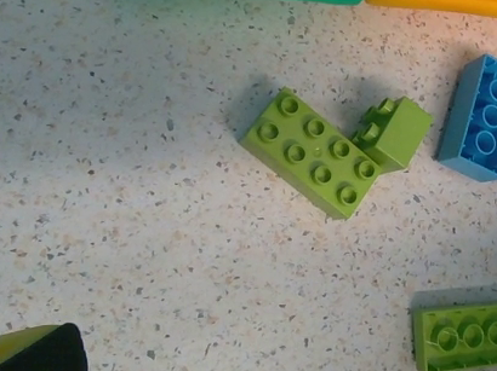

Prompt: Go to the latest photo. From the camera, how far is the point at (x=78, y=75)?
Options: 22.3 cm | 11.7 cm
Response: 22.3 cm

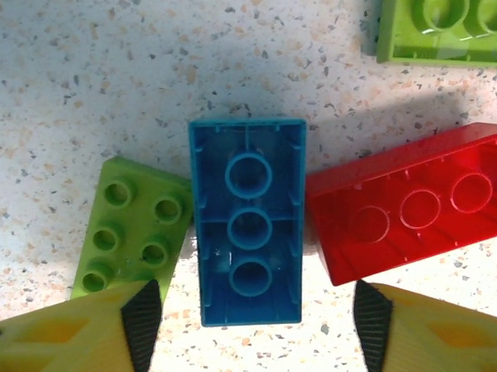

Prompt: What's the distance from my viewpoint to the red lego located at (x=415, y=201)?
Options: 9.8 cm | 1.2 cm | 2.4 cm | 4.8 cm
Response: 9.8 cm

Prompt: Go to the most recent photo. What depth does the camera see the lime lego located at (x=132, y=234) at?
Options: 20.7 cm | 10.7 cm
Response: 10.7 cm

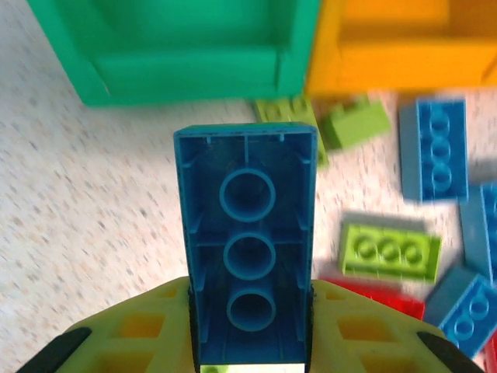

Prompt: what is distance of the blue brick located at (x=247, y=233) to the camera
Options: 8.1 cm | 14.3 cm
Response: 8.1 cm

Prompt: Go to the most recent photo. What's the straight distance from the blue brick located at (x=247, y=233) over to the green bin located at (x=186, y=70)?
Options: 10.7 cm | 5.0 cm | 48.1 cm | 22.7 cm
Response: 10.7 cm

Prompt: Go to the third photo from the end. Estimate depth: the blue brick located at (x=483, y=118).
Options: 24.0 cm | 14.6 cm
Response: 24.0 cm

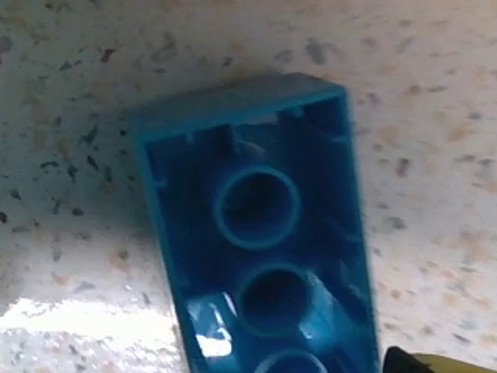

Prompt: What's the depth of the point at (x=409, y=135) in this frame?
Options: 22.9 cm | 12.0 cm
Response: 12.0 cm

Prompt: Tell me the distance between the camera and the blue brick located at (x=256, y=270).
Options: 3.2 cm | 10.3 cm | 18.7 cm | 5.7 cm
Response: 10.3 cm

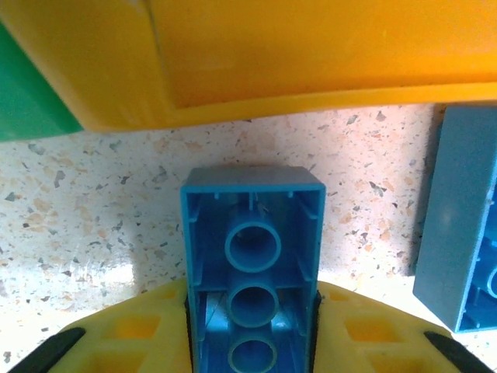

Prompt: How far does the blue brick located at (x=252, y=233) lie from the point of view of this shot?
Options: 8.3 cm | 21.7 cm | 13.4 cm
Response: 8.3 cm

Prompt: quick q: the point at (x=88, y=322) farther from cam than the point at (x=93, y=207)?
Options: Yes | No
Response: No

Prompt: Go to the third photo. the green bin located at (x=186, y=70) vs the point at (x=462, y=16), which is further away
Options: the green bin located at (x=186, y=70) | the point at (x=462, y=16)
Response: the point at (x=462, y=16)

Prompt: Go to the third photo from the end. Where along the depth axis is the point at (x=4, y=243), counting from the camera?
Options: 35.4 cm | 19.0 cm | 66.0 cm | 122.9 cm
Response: 19.0 cm

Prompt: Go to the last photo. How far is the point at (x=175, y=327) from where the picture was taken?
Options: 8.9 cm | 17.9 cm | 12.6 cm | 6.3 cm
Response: 6.3 cm

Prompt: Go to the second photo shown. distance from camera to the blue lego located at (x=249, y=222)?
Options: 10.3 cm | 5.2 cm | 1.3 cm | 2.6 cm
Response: 10.3 cm

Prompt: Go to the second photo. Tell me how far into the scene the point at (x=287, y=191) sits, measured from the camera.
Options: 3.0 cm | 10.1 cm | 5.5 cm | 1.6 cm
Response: 10.1 cm

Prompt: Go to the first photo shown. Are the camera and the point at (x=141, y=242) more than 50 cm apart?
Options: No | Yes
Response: No

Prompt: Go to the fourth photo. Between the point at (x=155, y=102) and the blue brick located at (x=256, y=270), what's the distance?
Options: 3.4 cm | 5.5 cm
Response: 3.4 cm

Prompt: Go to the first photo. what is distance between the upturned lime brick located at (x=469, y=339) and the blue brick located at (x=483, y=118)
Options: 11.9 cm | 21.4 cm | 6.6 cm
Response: 11.9 cm

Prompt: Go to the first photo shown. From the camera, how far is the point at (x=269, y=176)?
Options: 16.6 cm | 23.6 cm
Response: 23.6 cm

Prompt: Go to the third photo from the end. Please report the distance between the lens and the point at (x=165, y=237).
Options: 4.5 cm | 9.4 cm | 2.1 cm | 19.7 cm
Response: 19.7 cm

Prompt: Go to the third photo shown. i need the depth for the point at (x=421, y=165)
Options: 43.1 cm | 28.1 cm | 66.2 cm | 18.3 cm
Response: 18.3 cm

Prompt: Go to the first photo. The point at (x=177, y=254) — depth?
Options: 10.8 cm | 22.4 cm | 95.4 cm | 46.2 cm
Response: 22.4 cm

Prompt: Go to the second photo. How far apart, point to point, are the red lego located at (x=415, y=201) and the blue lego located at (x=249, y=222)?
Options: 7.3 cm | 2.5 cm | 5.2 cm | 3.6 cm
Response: 5.2 cm

